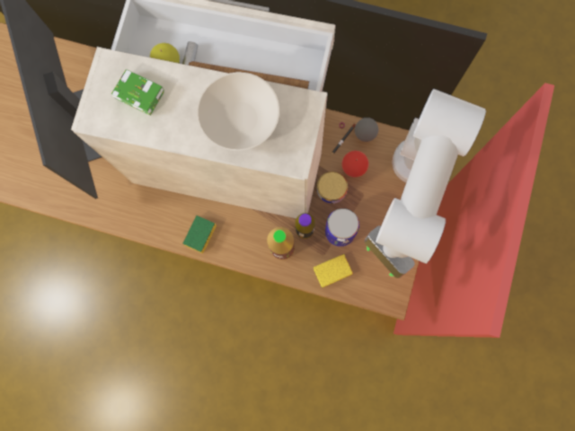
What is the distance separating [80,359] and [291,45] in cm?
161.9

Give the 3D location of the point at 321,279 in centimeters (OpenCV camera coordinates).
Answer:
(9.0, 17.2, 153.7)

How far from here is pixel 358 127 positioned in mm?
1588

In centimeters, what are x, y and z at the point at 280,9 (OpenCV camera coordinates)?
(-2.0, -61.8, 171.6)

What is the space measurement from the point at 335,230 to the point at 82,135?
645 mm

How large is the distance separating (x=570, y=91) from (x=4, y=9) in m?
2.217

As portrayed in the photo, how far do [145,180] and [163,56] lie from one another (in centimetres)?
39.6

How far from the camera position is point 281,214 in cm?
158.4

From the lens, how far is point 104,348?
2.321m

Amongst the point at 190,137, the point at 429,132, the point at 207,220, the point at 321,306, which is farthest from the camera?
the point at 321,306

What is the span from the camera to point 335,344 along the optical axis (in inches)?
90.53

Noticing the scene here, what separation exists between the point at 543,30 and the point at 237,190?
1856 millimetres

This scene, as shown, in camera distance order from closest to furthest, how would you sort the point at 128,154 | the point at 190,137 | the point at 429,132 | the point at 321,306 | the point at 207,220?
the point at 429,132
the point at 190,137
the point at 128,154
the point at 207,220
the point at 321,306

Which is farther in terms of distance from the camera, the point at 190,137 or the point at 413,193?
the point at 190,137

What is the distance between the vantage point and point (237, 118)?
120.5 centimetres

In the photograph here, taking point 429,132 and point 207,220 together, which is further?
point 207,220

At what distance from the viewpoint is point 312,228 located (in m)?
1.486

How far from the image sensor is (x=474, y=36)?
1.566m

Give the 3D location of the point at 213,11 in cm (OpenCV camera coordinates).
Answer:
(-16.7, -46.1, 129.3)

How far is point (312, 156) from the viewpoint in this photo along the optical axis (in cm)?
118.7

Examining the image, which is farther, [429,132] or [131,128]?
[131,128]

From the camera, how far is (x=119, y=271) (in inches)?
93.82

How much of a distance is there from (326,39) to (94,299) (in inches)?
61.99
